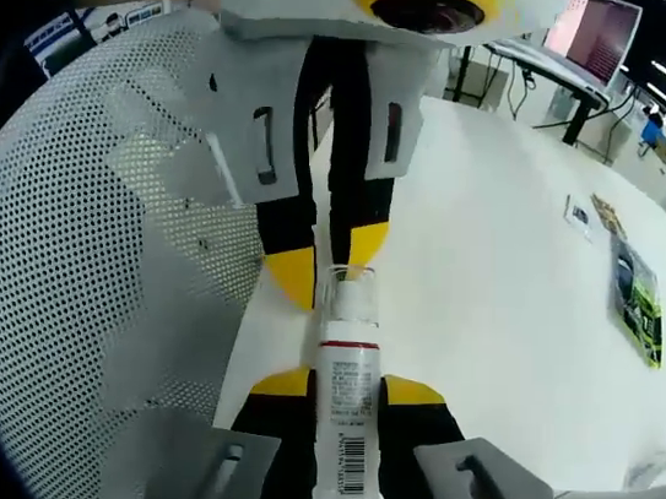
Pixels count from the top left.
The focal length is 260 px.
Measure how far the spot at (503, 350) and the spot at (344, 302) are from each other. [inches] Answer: 4.2 inches.
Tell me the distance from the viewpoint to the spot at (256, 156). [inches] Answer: 3.3 inches.
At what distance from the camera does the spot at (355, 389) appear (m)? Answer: 0.095 meters.
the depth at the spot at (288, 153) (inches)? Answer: 3.5 inches.
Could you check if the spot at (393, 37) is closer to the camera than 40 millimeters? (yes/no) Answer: No.
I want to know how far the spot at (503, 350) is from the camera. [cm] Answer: 12.6 centimeters.
